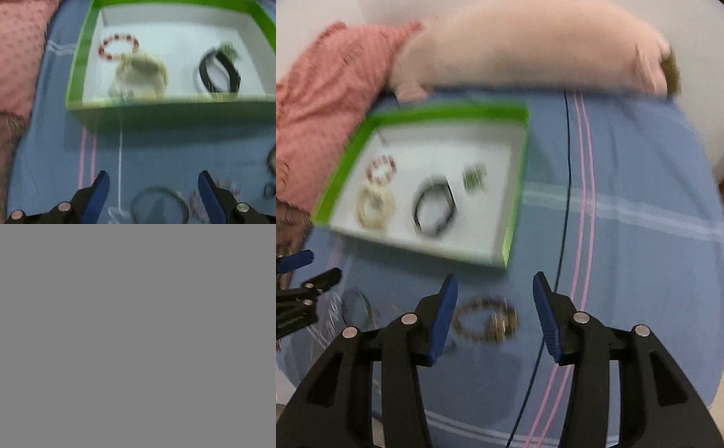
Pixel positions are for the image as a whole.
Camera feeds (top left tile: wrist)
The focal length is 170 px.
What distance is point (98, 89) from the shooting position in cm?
22.3

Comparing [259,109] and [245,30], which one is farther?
[245,30]

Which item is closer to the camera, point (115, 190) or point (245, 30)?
point (115, 190)

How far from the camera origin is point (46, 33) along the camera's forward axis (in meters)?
0.27

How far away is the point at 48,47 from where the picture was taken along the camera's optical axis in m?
0.26

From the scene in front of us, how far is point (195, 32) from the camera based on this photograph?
0.864 feet

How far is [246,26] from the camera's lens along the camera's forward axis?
256mm

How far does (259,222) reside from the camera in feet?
0.17

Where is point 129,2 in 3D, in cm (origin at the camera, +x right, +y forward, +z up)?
(-1.7, 23.9, 17.7)

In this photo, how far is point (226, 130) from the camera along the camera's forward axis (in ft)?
0.63

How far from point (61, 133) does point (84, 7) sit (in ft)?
0.93

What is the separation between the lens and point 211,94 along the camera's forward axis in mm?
203

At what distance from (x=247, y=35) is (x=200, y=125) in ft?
0.73

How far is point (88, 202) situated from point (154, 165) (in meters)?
0.11

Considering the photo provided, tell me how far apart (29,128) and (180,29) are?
279 millimetres

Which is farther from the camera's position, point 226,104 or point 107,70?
point 107,70

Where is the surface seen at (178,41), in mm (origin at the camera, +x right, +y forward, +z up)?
(61, 253, 112)
